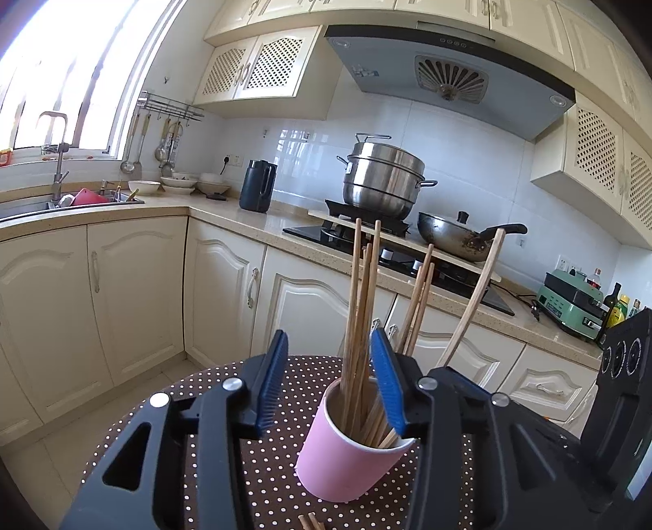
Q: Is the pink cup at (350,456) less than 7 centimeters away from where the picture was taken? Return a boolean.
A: False
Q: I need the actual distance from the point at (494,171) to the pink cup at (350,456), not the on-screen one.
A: 122.9 centimeters
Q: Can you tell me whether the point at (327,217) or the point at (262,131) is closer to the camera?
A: The point at (327,217)
